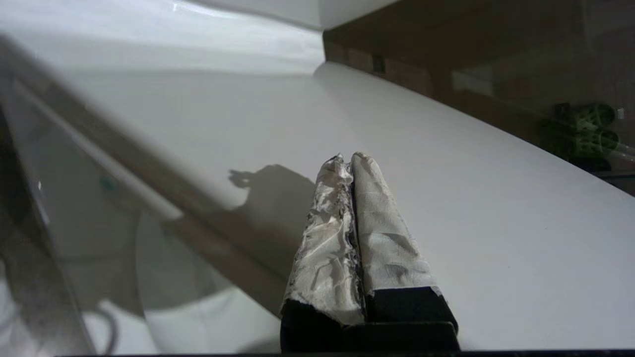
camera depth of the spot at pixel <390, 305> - 7 cm
